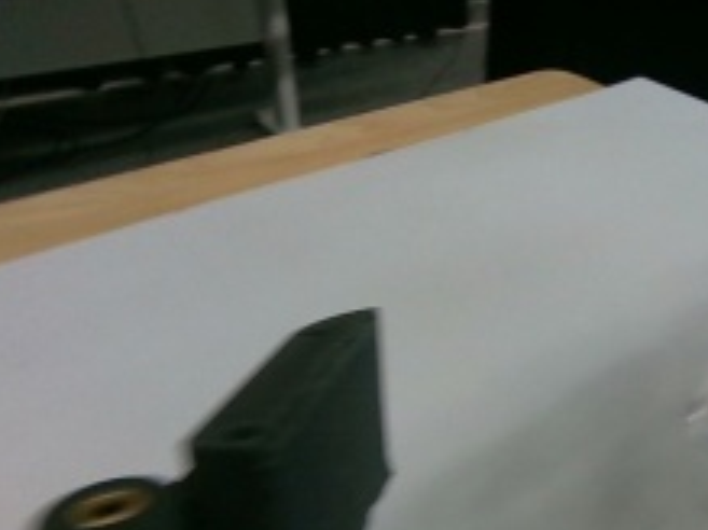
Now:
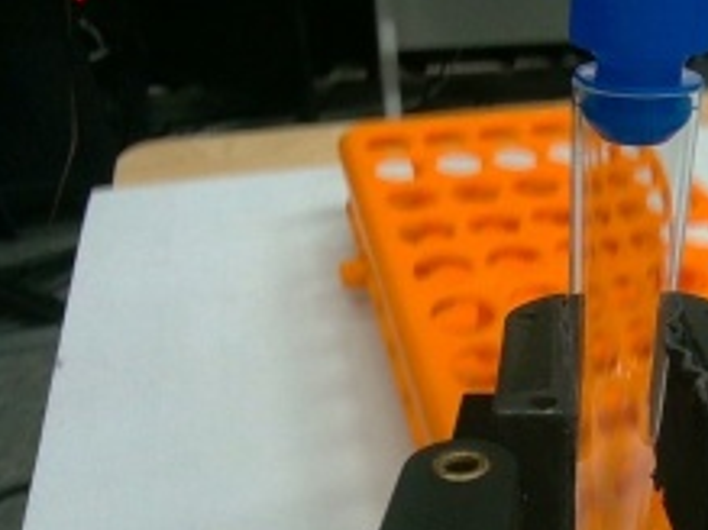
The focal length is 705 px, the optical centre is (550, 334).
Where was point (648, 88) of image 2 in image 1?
moved
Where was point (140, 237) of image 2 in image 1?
out of view
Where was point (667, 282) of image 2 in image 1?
moved
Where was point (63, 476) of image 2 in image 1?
out of view
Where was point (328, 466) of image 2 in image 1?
out of view
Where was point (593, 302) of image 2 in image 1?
moved
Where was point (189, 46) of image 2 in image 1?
out of view
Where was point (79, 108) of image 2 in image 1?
out of view
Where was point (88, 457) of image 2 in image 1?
out of view
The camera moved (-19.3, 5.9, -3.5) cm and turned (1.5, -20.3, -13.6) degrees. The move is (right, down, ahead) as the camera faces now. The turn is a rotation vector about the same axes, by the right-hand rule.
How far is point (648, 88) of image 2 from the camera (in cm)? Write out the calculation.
Match in image 1: it moved, so can't triangulate
Depth by eye: about 6.3 cm
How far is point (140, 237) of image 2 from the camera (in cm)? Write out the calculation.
Match in image 1: out of view, so can't triangulate
Depth by eye: about 29.9 cm
